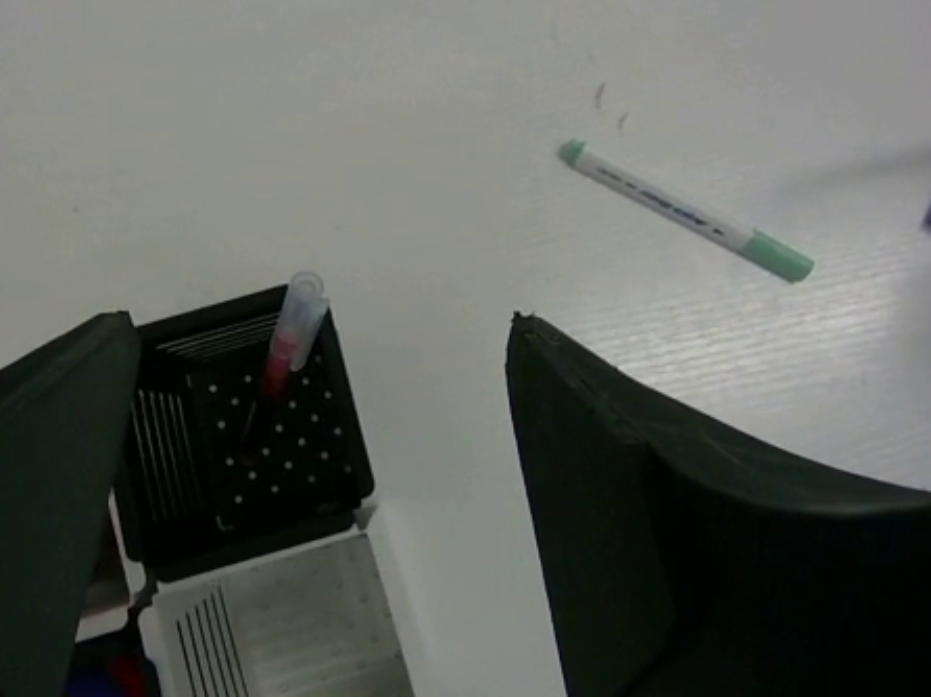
Along the gripper's forward direction, how far do the fingertips have left to the white holder near (x=301, y=652)? I need it in mm. Just the number.
6
Along the gripper's forward direction, how far do the fingertips have left to the red pen near (x=291, y=337)? I need it in mm. Just the number.
73
How far should you strafe to line up with the red pen near (x=291, y=337)? I need it in mm.
13 to the left
distance left right from fingers to the white holder near (x=301, y=652)? I need it in mm.
14 to the left
